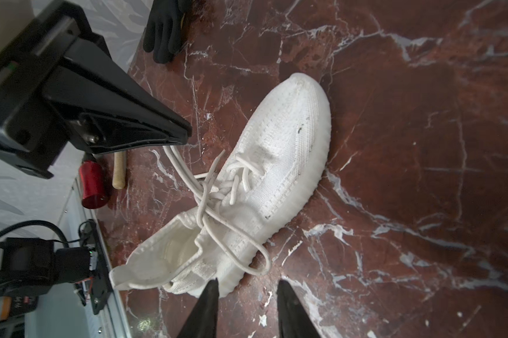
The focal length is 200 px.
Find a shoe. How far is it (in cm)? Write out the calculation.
Position in the image: (206, 245)
Edges: (186, 292), (275, 87)
Span in the image = sqrt((275 - 186)**2 + (292 - 87)**2) = 223 px
True span ~ 20.3 cm
Depth = focal length * true span / span in the image = 200 * 20.3 / 223 = 18.2 cm
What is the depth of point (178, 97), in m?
0.353
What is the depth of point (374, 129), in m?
0.167
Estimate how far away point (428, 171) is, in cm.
14.3
